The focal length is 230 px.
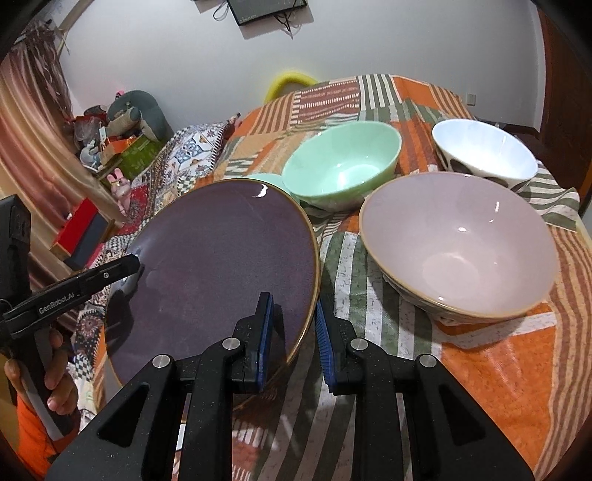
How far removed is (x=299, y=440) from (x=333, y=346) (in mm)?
102

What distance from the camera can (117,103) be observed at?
1.045m

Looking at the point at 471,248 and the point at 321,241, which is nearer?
the point at 471,248

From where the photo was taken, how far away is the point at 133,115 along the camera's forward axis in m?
1.075

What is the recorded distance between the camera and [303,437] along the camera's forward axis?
0.113 meters

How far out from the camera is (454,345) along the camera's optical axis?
0.358ft

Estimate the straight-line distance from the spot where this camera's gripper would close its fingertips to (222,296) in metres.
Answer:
0.049

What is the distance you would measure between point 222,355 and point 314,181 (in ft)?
0.799

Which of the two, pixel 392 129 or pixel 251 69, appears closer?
pixel 392 129

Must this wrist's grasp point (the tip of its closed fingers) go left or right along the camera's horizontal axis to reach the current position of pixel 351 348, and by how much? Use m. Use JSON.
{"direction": "right", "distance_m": 0.021}

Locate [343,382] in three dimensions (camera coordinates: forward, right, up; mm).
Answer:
(63, 17, -44)

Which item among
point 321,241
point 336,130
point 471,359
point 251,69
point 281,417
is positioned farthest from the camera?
point 251,69

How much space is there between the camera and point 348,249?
18.8 centimetres

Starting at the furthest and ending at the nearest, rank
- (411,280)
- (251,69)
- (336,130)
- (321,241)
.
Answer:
(251,69) > (336,130) > (321,241) > (411,280)

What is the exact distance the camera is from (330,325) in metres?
0.088

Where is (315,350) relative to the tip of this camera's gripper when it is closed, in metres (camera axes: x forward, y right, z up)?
(0.024, 0.017, -0.039)

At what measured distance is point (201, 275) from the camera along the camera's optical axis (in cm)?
16.2

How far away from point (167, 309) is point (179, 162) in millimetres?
602

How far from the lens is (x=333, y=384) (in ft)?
0.209

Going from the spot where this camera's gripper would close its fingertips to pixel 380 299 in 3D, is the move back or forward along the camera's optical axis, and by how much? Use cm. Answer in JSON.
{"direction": "forward", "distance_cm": 2.1}

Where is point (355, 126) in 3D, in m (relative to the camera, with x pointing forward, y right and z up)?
(0.262, 0.085, 0.157)

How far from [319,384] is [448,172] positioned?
0.210 m

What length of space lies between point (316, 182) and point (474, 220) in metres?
0.189

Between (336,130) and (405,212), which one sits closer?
(405,212)

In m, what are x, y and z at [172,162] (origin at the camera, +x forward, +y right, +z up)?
(0.640, -0.383, 0.270)

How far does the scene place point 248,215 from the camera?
16.5 cm

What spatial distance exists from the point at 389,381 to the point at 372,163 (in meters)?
0.261
